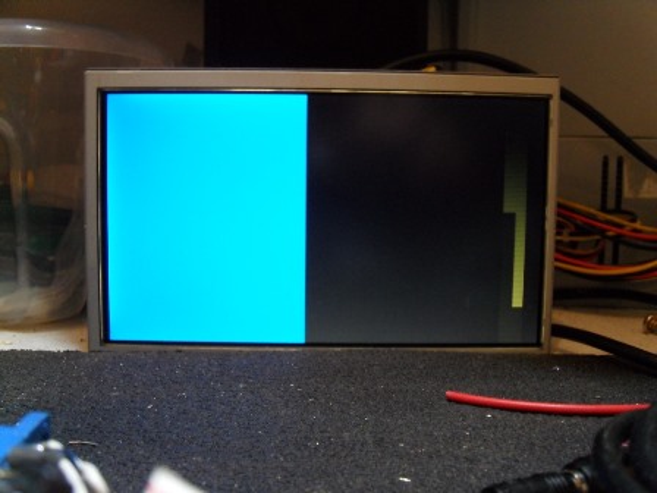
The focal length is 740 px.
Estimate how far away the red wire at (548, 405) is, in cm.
20.7
